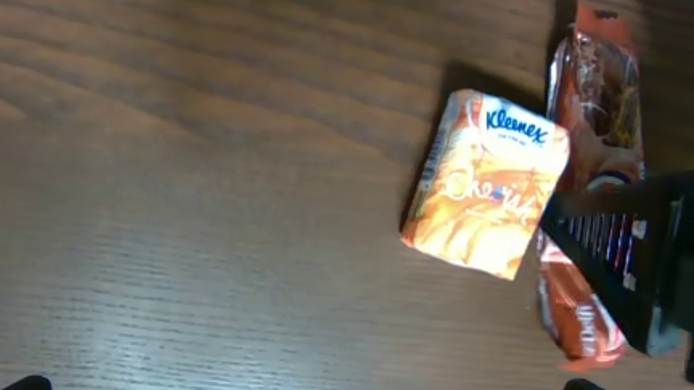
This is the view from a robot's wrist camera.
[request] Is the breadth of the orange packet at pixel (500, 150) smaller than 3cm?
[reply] no
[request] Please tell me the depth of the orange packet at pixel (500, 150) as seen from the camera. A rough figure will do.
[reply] approx. 23cm
